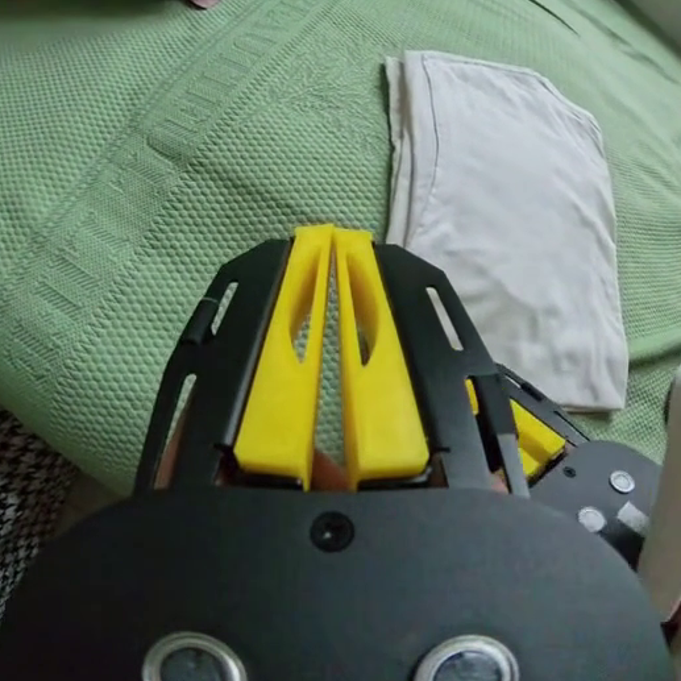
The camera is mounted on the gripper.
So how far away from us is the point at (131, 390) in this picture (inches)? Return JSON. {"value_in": 10.1}
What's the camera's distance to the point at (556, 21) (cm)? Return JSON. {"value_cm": 48.9}
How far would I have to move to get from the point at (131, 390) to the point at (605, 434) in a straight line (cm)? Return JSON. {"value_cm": 45.3}
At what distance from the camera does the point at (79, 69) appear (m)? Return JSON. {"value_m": 0.259}
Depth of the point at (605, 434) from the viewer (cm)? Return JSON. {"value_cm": 34.2}
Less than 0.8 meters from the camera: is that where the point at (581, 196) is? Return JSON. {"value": true}
